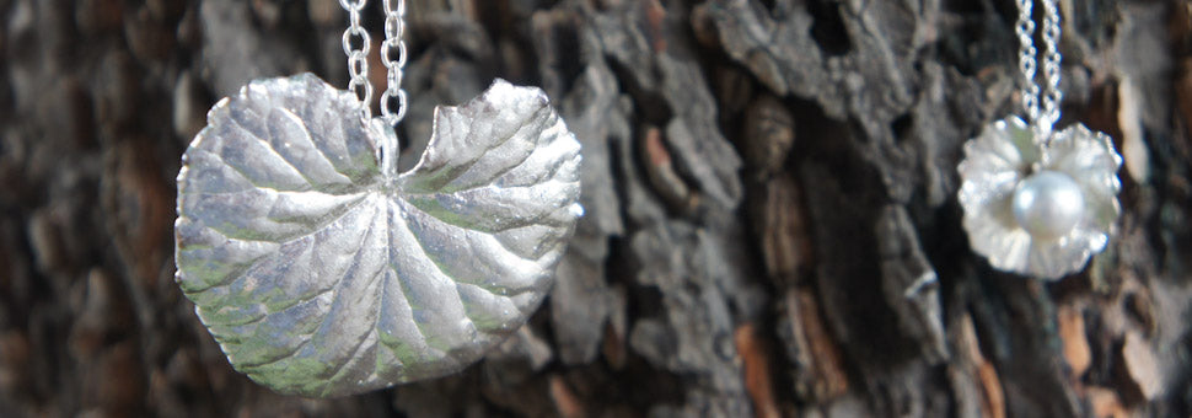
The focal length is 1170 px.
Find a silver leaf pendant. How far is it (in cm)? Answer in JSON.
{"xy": [370, 232], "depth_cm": 8.4}
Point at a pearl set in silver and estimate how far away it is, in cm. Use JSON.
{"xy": [1039, 197], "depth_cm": 9.8}
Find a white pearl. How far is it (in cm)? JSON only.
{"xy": [1048, 204], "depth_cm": 9.7}
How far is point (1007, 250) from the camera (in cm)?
9.9
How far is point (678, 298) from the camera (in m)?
0.097
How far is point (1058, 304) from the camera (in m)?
0.103
